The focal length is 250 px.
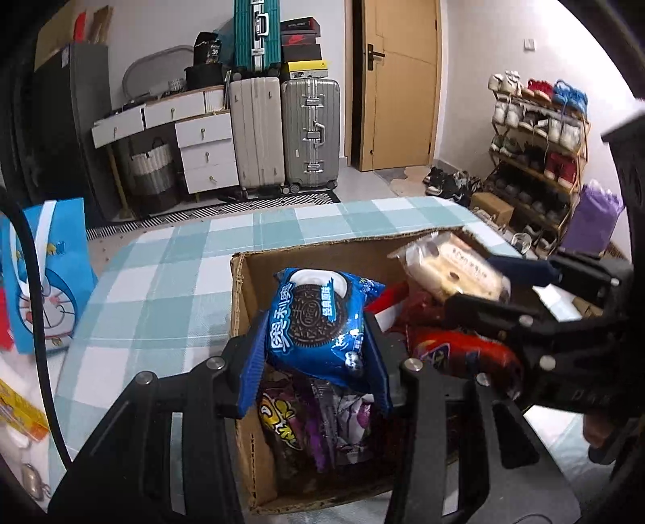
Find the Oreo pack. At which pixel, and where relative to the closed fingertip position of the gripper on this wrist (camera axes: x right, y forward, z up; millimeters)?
(319, 319), offset (2, -29, 7)

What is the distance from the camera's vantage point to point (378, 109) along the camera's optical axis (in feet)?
6.992

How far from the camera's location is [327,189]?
1.928m

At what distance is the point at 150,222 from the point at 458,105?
314.4 centimetres

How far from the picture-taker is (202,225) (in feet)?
1.503

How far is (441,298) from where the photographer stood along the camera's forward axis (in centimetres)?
13.1

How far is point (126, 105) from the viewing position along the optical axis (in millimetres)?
1166

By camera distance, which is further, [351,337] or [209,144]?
[209,144]

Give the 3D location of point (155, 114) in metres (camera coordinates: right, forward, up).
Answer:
(-1.087, 1.240, 0.946)

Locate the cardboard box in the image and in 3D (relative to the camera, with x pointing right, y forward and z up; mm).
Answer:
(242,282), at (-50, 167, -20)

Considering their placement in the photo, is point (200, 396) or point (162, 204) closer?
point (200, 396)

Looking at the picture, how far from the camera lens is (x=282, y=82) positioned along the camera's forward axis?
4.698ft

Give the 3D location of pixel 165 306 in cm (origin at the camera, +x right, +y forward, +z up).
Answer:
(-20.3, 28.8, -7.2)

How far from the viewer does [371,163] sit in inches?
96.28

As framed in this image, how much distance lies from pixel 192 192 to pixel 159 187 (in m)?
0.273

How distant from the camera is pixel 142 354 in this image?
8.83 inches

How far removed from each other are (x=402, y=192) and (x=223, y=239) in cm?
183.6

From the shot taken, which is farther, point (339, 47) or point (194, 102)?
point (339, 47)

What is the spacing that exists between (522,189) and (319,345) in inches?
76.22
